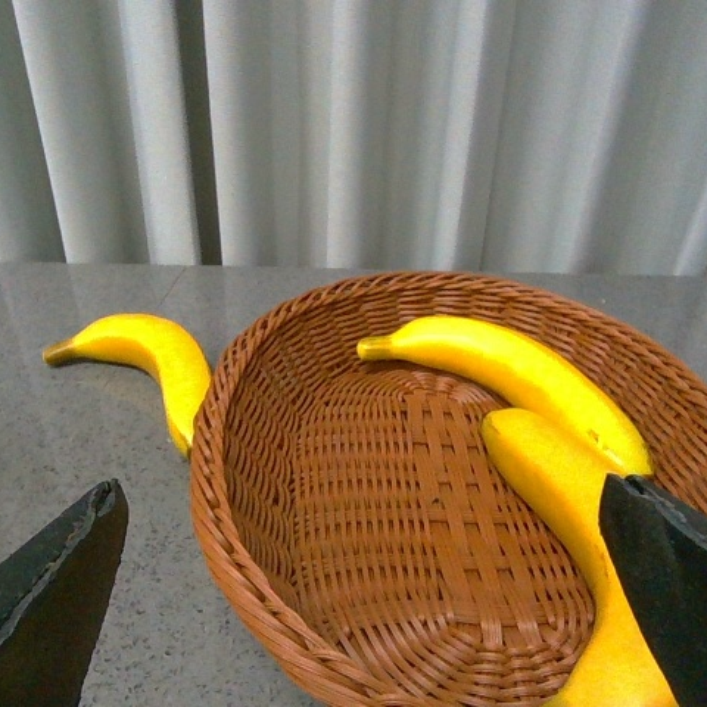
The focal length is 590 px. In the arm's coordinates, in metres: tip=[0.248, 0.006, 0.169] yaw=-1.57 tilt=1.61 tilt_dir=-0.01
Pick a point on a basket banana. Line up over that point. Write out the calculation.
Basket banana: pixel (554, 485)
Spot straight below the gripper: below the picture
Offset right in the picture ≈ 0.108 m
Offset up in the picture ≈ 0.135 m
Picture right, in the arm's axes = (cos(yaw), sin(yaw)) = (cos(-1.57), sin(-1.57)) = (0.001, -1.000)
Picture up, in the arm's axes = (-sin(yaw), cos(yaw)) = (1.000, 0.001)
Move = offset right × picture right + offset up × picture up = 0.108 × (0.001, -1.000) + 0.135 × (1.000, 0.001) = (0.135, -0.108) m
New position = tip + move = (0.248, 0.006) + (0.135, -0.108) = (0.383, -0.102) m
Distance to move = √(0.135² + (-0.108)²) = 0.173 m
Lined up before moving (within 0.02 m)? 0.173 ≥ 0.02, so no
